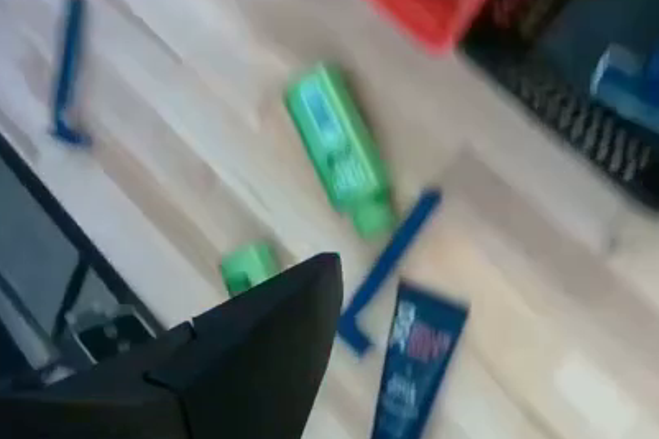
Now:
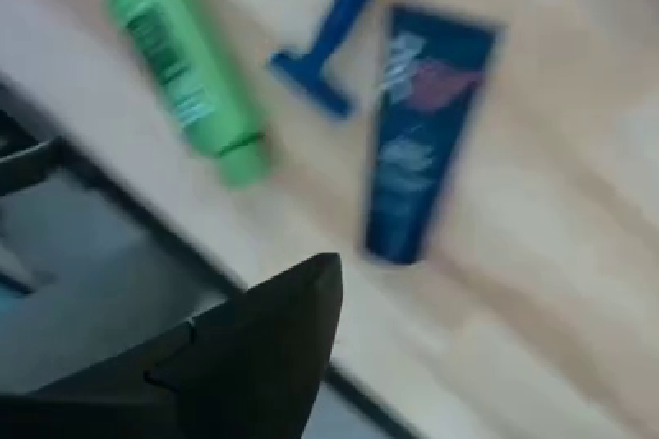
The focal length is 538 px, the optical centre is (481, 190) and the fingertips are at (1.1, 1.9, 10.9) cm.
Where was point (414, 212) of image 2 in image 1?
[406, 433]
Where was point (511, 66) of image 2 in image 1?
[478, 337]
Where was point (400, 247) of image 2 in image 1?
out of view
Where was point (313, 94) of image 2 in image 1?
[343, 338]
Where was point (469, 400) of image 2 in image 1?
out of view
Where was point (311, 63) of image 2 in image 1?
[348, 315]
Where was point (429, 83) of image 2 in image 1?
[420, 338]
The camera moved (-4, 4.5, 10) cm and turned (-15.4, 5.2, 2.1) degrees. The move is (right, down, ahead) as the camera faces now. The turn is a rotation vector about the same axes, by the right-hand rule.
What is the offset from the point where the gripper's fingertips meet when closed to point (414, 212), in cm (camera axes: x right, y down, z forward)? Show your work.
Same point in image 1: (406, 433)
Lens distortion: small
Corrected for the turn = (406, 433) rotated by (15.4, -5.2, -2.1) degrees = (369, 280)
Shift in y = 280 - 212 = 68 px
Pixels from centre = 280 - 190 = 90 px
Depth = (focal length · move down - pixels from centre · move ahead) / shift = (538 · 4.5 - 90 · 10) / 68 = (2421 - 900) / 68 = 1521 / 68 = 22.4 cm
Right of the camera = (x - centre x) · depth / focal length = (414 - 481) · 22.4 / 538 = -2.8 cm
Down from the camera = (y - centre y) · depth / focal length = (212 - 190) · 22.4 / 538 = 0.9 cm
Offset = (right, down, depth) - fingertips = (-2.8, 0.9, 22.4) - (1.1, 1.9, 10.9) = (-3.9, -1.0, 11.5) cm
Between the fingers? no
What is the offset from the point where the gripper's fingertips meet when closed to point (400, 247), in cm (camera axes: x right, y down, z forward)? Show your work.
Same point in image 1: out of view, so can't triangulate
Estimated depth ≈ 22.2 cm
Right of the camera = (x - centre x) · depth / focal length = (400 - 481) · 22.2 / 538 = -3.3 cm
Down from the camera = (y - centre y) · depth / focal length = (247 - 190) · 22.2 / 538 = 2.4 cm
Offset = (right, down, depth) - fingertips = (-3.3, 2.4, 22.2) - (1.1, 1.9, 10.9) = (-4.4, 0.5, 11.3) cm
Between the fingers? no
